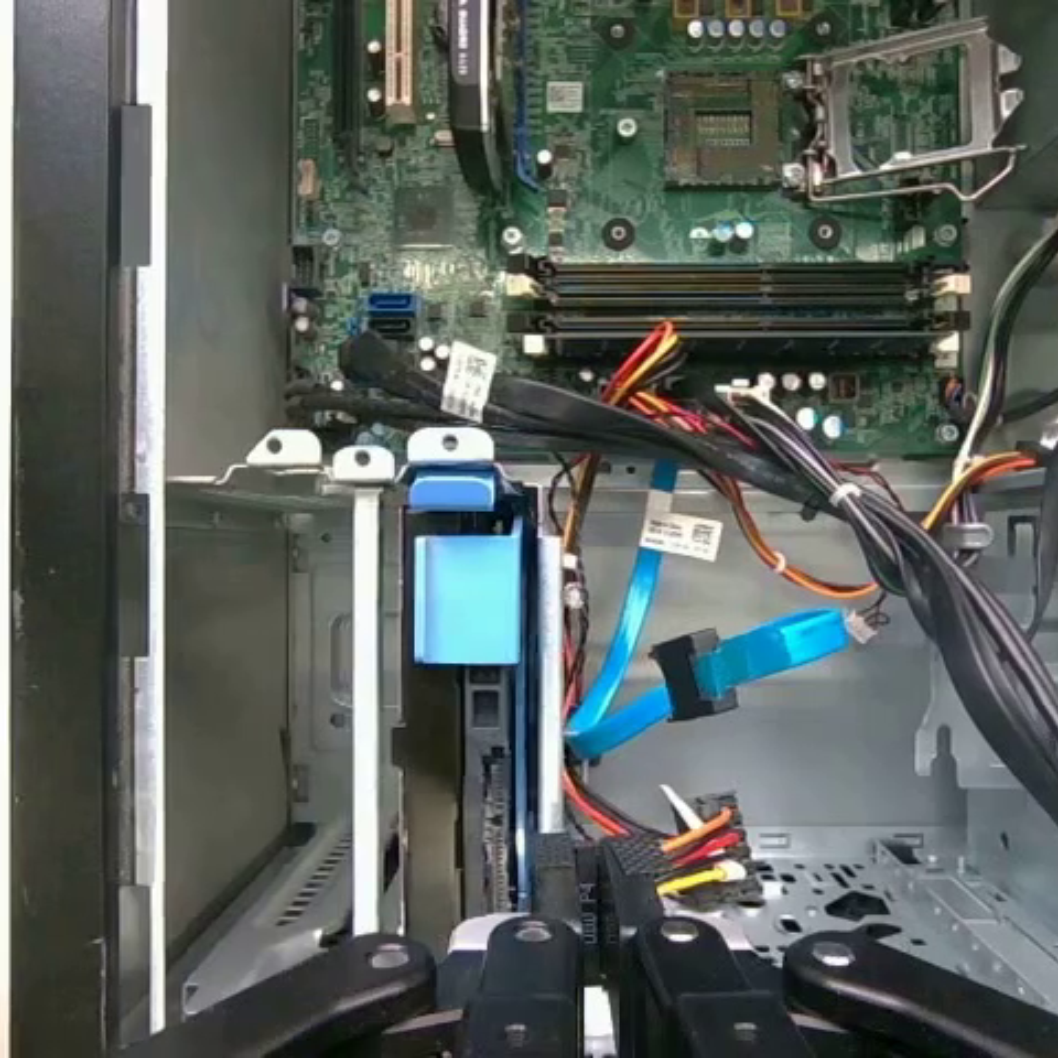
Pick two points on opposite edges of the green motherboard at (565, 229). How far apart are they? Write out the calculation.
Real size ≈ 24.3 cm
Edge pixels: (294, 229), (962, 229)
Apparent size = 962 − 294 = 668 px
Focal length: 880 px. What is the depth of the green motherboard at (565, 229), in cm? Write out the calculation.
Depth = focal length × real size ÷ apparent size = 880 × 24.3 ÷ 668 = 32.0 cm
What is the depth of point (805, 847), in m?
0.328
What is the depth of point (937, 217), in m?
0.315
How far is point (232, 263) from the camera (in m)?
0.261
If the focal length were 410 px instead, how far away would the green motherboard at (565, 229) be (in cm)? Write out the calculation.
Depth = focal length × real size ÷ apparent size = 410 × 24.3 ÷ 668 = 14.9 cm
